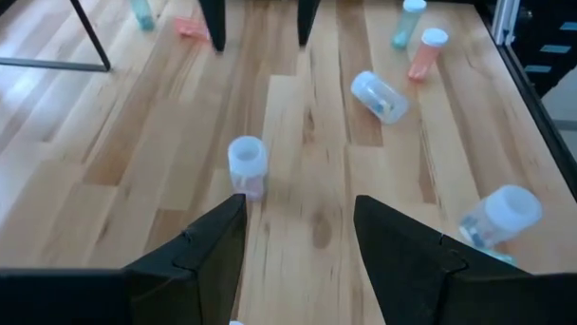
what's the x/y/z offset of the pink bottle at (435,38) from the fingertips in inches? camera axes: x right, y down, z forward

(6.5, -5.9, 9.1)

